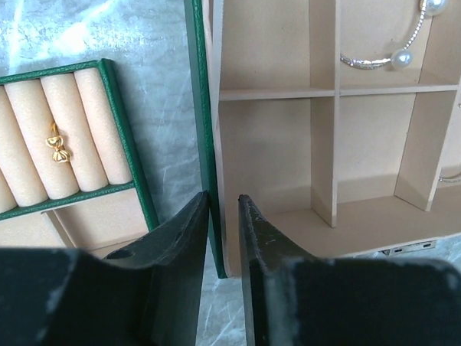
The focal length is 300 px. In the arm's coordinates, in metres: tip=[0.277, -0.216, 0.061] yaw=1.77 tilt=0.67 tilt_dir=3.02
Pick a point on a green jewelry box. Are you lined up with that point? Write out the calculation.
Green jewelry box: pixel (109, 210)
Where the gripper would land, going straight down: (223, 199)
Gap right in the picture: about -0.063 m
Gap up in the picture: about -0.021 m
Picture right, in the arm's axes = (cos(yaw), sin(yaw)) = (cos(1.77), sin(1.77)) = (-0.198, 0.980)
Picture up, in the arm's axes = (-sin(yaw), cos(yaw)) = (-0.980, -0.198)
Move = gap right * picture right + gap up * picture up = -0.063 * (-0.198, 0.980) + (-0.021) * (-0.980, -0.198) = (0.033, -0.058) m
Goal = tip + move = (0.277, -0.216) + (0.033, -0.058) = (0.310, -0.274) m
Distance to move = sqrt(0.033^2 + (-0.058)^2) = 0.067 m
Lined up (within 0.02 m)? 0.067 >= 0.02, so no
